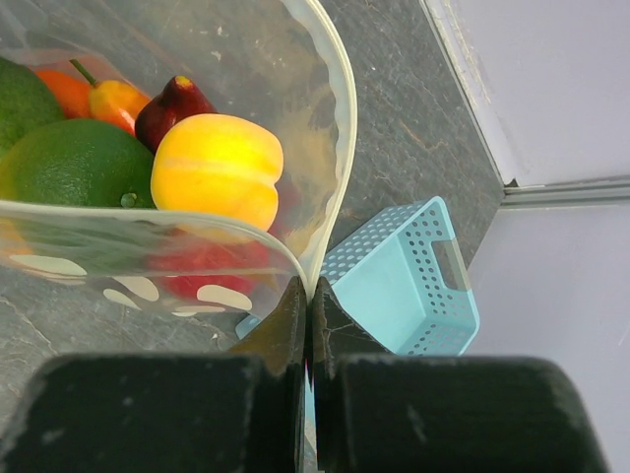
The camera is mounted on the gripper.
> please estimate depth for point (454,327)
(in centimeters) Roughly is fine.
54cm
> Going by depth from the camera, is point (180,125) the nearer one relative to point (567,89)? Yes or no?
yes
> which one closer to camera, point (548,142) or point (45,44)?
point (45,44)
> Checking: how far is point (579,128) from my camera right now in centimeters? Roughly is fine.
63cm
